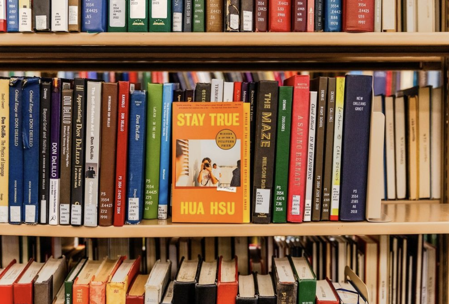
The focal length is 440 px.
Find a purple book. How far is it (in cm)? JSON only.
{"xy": [55, 155], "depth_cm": 72.2}
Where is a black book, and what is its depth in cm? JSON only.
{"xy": [78, 153], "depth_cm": 71.9}
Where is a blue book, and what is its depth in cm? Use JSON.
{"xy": [16, 151], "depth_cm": 72.0}
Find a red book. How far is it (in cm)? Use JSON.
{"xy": [298, 146], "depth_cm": 73.1}
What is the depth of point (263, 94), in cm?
72.4
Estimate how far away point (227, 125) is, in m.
0.724
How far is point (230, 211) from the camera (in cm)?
73.0
